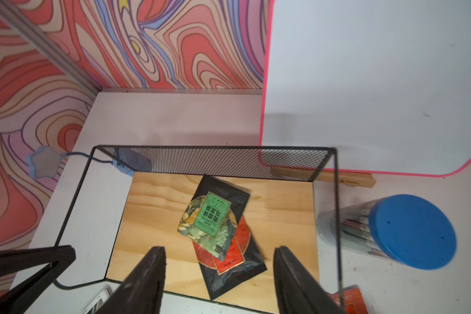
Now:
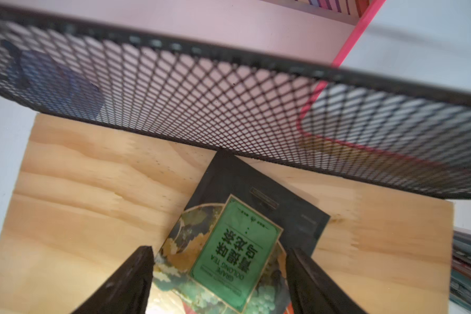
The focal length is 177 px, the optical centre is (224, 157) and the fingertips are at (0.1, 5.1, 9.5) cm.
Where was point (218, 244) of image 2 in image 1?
[204, 211]
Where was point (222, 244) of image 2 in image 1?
[205, 211]
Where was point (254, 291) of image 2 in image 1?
[219, 229]
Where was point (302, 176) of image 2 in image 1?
[240, 180]
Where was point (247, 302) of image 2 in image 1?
[217, 234]
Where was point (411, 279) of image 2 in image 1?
[295, 220]
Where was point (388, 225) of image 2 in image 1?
[281, 197]
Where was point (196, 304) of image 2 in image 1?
[196, 238]
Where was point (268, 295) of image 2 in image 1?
[225, 230]
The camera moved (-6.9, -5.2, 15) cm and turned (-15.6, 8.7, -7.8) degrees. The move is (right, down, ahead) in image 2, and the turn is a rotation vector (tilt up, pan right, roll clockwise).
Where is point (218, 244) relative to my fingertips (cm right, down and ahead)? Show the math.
Match in image 1: (204, 211)
Lens distortion: small
Corrected for the turn = (204, 211) rotated by (15.6, -8.7, 7.8) degrees = (174, 157)
Disparity in y = 157 − 244 = -87 px
Pixels from centre = 157 − 157 = 0 px
Depth = (focal length × move down − pixels from centre × move ahead) ÷ disparity = (177 × (-5.2) − 0 × 15) ÷ (-87) = (-920.4 − 0) ÷ (-87) = -920.4 ÷ (-87) = 10.6 cm
Right of the camera ≈ -0.3 cm
Down from the camera ≈ 4.9 cm
Offset = (right, down, depth) − fingertips = (-0.3, 4.9, 10.6) − (0.1, 5.1, 9.5) = (-0.4, -0.2, 1.1) cm
Between the fingers? maybe
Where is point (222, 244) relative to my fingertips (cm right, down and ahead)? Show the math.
Match in image 1: (205, 211)
Lens distortion: small
Corrected for the turn = (205, 211) rotated by (15.6, -8.7, 7.8) degrees = (175, 157)
Disparity in y = 157 − 244 = -87 px
Pixels from centre = 157 − 157 = 0 px
Depth = (focal length × move down − pixels from centre × move ahead) ÷ disparity = (177 × (-5.2) − 0 × 15) ÷ (-87) = (-920.4 − 0) ÷ (-87) = -920.4 ÷ (-87) = 10.6 cm
Right of the camera ≈ -0.1 cm
Down from the camera ≈ 4.9 cm
Offset = (right, down, depth) − fingertips = (-0.1, 4.9, 10.6) − (0.1, 5.1, 9.5) = (-0.2, -0.2, 1.1) cm
Between the fingers? maybe
